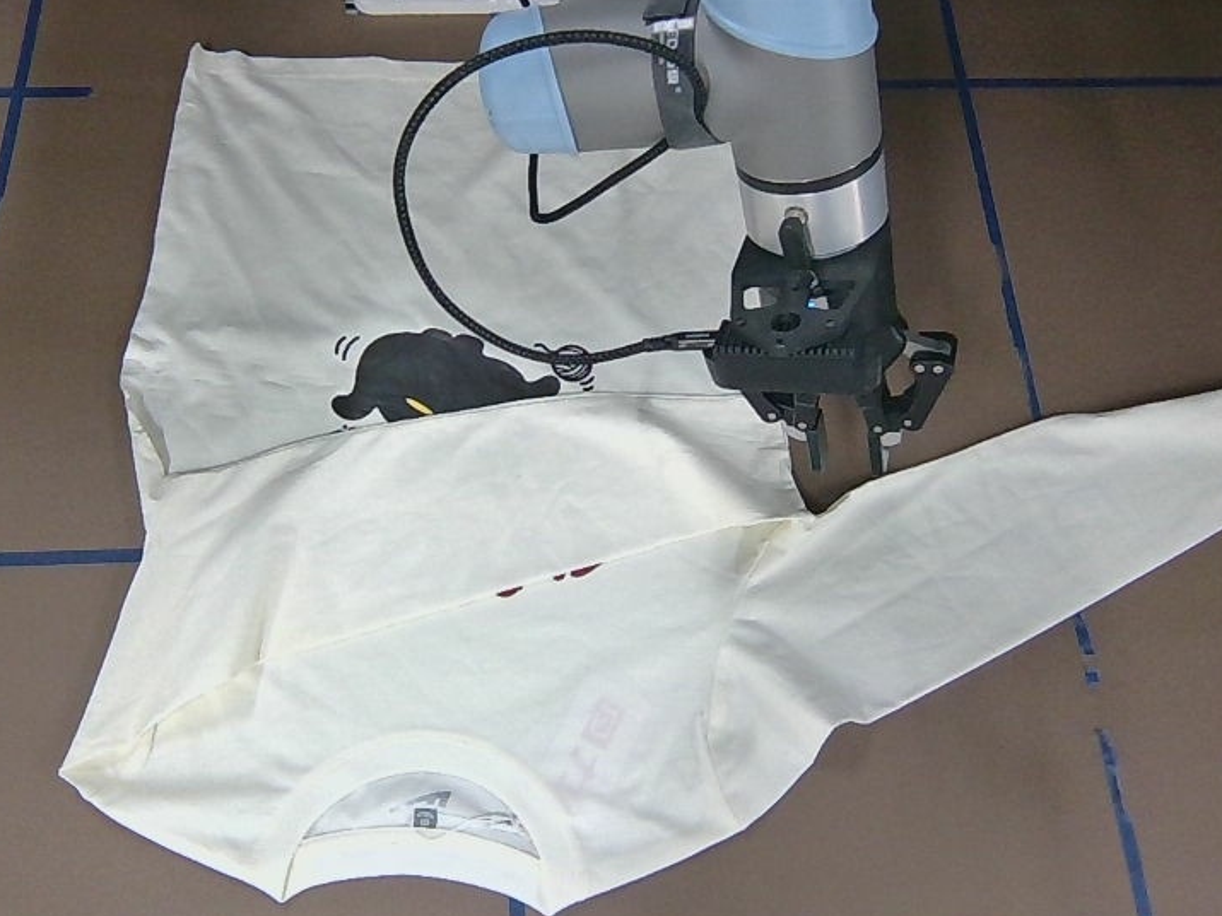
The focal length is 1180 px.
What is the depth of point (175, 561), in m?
0.807
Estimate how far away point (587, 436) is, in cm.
86.2
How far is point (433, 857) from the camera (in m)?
0.744
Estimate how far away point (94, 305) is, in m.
0.892
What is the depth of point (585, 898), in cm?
73.6
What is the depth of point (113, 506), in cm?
83.2
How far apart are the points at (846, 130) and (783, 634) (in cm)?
38.3
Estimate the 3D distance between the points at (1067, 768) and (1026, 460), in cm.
21.9
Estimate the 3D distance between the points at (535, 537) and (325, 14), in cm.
50.4
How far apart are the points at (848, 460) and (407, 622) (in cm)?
34.2
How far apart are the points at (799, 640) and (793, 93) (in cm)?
41.0
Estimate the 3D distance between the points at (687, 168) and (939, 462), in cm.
30.9
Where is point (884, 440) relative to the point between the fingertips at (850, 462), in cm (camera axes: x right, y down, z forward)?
1.3, -1.6, -3.3
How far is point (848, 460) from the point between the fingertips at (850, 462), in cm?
13.3
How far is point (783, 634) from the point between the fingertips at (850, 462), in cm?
14.1
